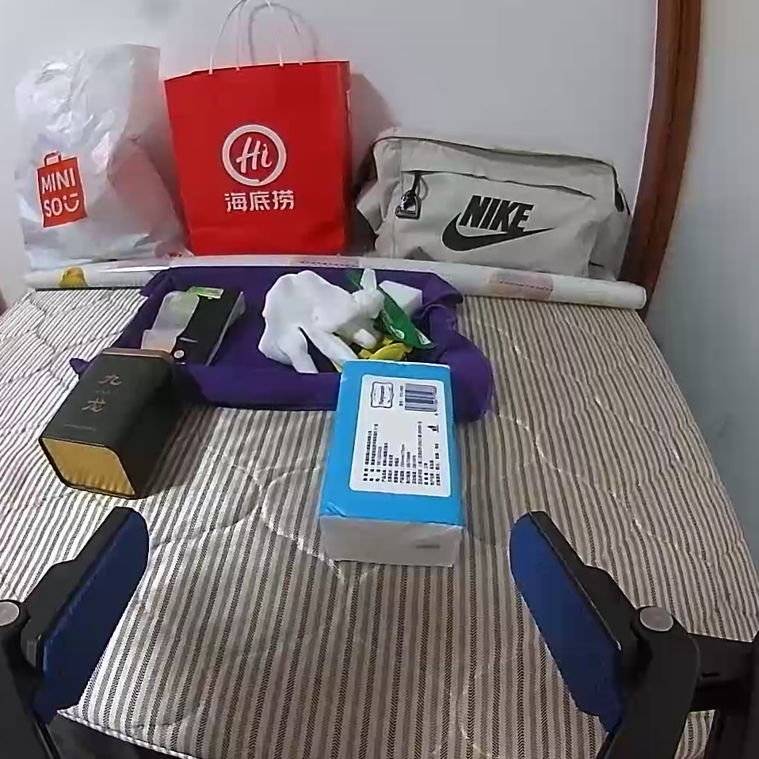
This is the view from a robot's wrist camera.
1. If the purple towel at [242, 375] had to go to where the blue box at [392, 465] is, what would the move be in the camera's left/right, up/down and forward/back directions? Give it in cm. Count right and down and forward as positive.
[11.8, 5.9, -11.3]
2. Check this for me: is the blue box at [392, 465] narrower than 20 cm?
Yep.
